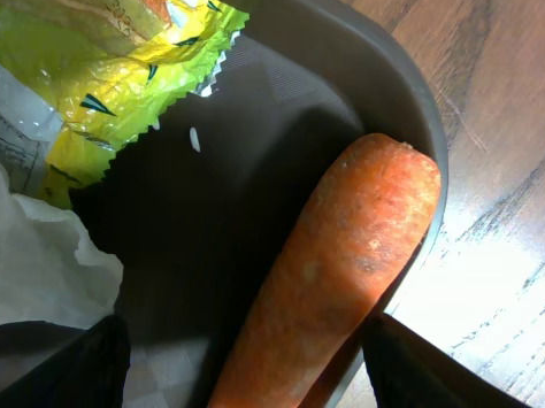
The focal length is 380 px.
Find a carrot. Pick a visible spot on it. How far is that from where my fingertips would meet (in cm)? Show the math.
Where the fingertips would meet: pixel (244, 334), depth: about 9.5 cm
Carrot: pixel (366, 216), depth: about 8.3 cm
Ahead = object depth - fingertip depth = 8.3 - 9.5 = -1.2 cm
Right of the fingertips: about 2.7 cm
Down from the fingertips: about -3.0 cm
Distance = sqrt(ahead^2 + right^2 + down^2) = sqrt((-1.2)^2 + 2.7^2 + (-3.0)^2) = 4.2 cm
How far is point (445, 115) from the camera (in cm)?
10.9
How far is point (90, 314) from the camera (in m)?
0.087
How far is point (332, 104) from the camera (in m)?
0.105
